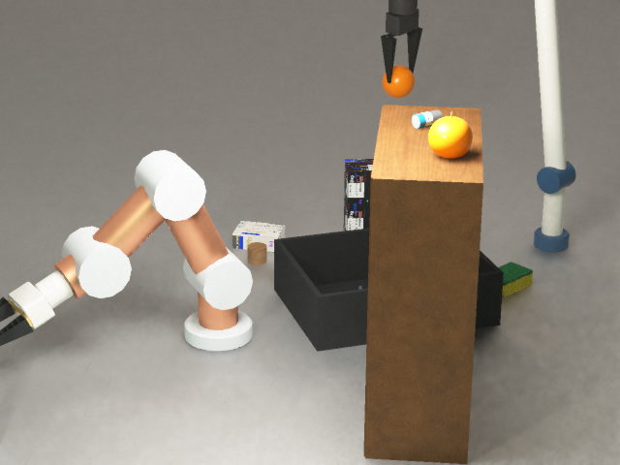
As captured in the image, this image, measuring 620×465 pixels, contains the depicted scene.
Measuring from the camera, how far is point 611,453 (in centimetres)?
265.7

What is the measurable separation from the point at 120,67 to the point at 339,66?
2.288 ft

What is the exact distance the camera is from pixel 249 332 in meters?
3.029

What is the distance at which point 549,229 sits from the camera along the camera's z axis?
3458mm

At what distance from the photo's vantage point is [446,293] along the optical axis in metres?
2.497

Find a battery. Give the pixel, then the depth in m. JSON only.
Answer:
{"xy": [425, 118], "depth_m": 2.647}

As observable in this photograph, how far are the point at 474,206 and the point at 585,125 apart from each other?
6.392 ft

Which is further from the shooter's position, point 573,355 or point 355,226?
point 355,226

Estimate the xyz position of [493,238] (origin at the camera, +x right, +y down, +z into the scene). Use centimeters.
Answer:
(43.2, 1.5, 353.5)

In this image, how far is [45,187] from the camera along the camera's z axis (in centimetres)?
381.3

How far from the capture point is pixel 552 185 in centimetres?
340.2

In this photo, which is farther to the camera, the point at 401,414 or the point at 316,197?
the point at 316,197

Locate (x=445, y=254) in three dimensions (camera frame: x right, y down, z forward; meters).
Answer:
(0.222, 0.036, 2.469)

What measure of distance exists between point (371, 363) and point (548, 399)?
44.9cm

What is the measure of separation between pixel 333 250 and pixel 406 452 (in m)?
0.735

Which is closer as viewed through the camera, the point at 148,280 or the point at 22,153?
the point at 148,280

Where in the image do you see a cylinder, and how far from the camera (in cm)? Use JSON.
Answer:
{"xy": [257, 253], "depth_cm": 337.4}

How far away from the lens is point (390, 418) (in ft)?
8.532

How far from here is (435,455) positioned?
2621 mm
